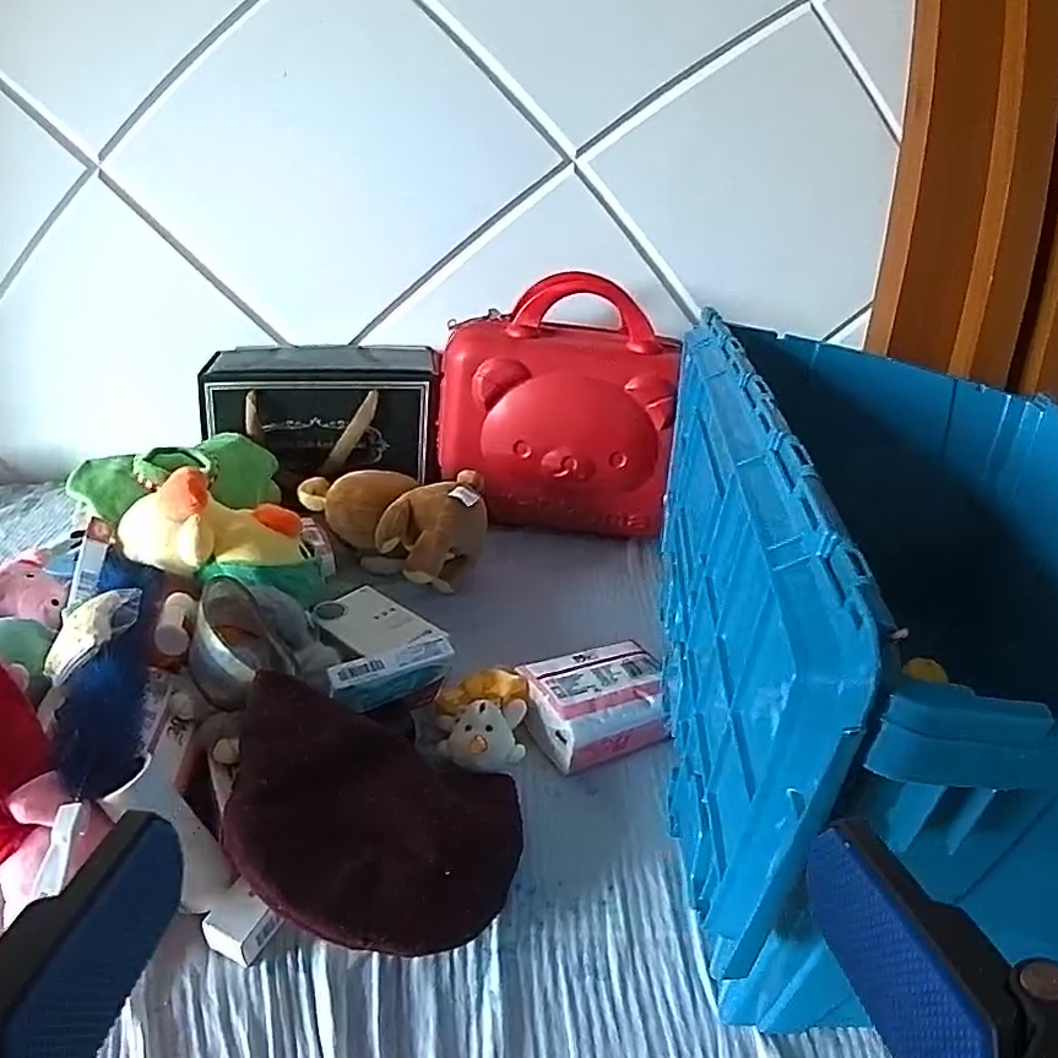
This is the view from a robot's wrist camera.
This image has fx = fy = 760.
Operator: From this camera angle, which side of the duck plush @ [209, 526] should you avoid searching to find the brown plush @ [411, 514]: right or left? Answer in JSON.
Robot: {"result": "left"}
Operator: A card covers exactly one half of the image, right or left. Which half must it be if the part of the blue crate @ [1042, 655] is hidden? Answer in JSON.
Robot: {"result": "right"}
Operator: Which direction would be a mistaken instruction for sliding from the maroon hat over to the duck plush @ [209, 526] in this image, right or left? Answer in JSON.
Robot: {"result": "right"}
